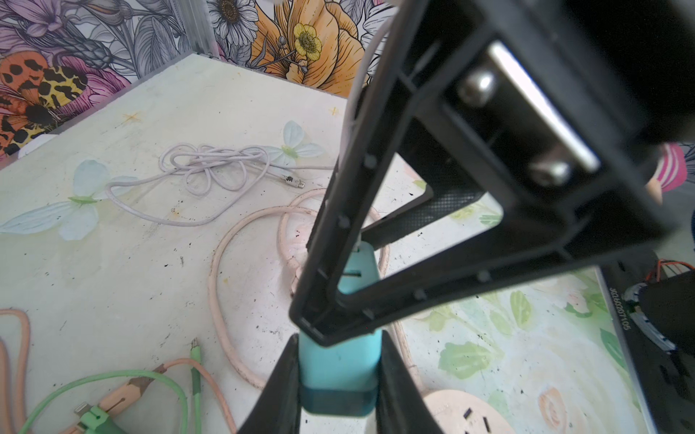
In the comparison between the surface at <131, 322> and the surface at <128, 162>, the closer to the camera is the surface at <131, 322>.
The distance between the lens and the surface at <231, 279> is 10 inches.
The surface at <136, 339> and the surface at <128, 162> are 9 inches apart.
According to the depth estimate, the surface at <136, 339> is 8 inches from the camera.
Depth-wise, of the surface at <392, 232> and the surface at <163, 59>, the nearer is the surface at <392, 232>.
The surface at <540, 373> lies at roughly 9 inches from the camera.
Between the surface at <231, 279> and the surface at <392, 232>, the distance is 8 inches.
